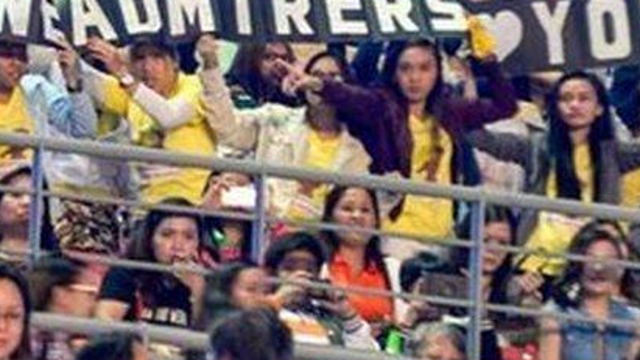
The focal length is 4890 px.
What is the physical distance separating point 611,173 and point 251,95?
7.87 ft

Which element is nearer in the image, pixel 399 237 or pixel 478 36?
pixel 399 237

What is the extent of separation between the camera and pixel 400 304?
1914 centimetres

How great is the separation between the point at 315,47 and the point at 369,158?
2.25m

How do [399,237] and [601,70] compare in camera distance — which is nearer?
[399,237]

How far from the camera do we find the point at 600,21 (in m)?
20.8

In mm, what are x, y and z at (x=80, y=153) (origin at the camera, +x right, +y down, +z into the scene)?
(-873, -96, 17827)

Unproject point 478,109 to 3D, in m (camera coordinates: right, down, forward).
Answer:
(0.68, -0.30, 21.07)

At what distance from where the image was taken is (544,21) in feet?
68.1

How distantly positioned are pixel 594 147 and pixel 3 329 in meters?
5.89

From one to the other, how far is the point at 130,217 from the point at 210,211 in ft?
6.30

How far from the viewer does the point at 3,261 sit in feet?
51.6

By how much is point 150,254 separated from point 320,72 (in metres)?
2.85

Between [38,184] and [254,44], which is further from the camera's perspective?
[254,44]

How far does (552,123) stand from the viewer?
66.3 ft

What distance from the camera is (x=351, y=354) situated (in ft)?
51.7

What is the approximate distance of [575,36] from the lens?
20773 mm

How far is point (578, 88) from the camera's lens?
20009 millimetres

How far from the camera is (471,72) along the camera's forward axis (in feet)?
71.3

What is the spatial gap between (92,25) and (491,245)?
315 cm

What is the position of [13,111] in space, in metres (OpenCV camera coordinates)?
(-1.27, -0.28, 20.24)
